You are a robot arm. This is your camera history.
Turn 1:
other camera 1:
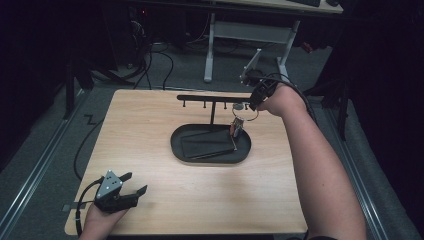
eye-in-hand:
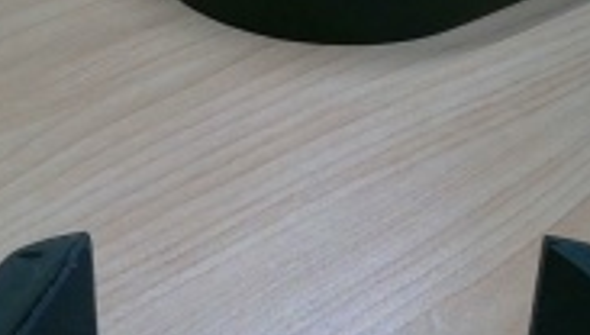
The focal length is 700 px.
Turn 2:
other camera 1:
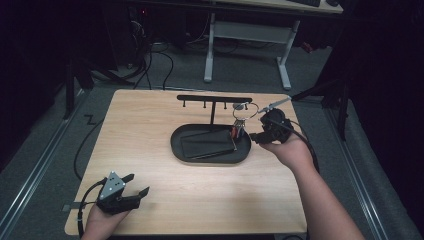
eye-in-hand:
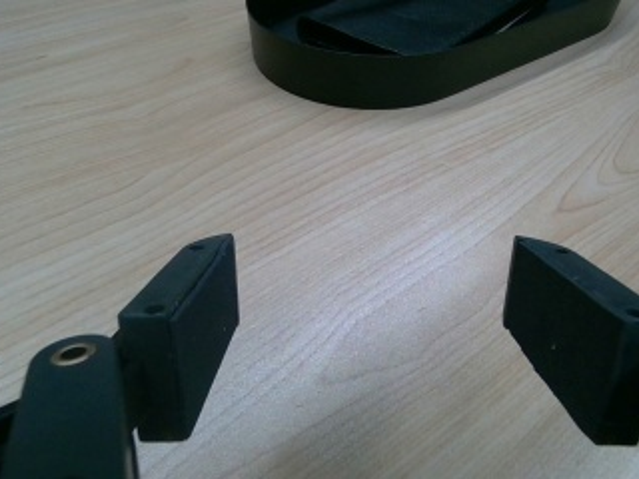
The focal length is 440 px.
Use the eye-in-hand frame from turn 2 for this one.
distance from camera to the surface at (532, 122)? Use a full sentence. The distance from the camera to the surface at (532, 122) comes out to 0.230 metres.
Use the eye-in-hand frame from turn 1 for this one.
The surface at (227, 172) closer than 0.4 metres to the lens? Yes.
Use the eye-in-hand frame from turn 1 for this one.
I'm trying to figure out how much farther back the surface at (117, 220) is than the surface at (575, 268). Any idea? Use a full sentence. The surface at (117, 220) sits deeper in the scene than the surface at (575, 268), by 0.093 metres.
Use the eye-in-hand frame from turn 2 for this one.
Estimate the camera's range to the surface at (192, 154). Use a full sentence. Along the camera's viewing axis, the surface at (192, 154) is 0.215 metres out.
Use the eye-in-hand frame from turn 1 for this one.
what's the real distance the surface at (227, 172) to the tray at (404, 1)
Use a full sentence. The real-world distance between the surface at (227, 172) and the tray at (404, 1) is approximately 0.092 metres.
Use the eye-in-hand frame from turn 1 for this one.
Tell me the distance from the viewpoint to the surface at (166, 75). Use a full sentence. The depth at the surface at (166, 75) is 0.234 metres.
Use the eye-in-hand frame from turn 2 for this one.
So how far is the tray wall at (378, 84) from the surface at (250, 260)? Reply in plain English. Straight-line distance, the tray wall at (378, 84) to the surface at (250, 260): 0.122 metres.
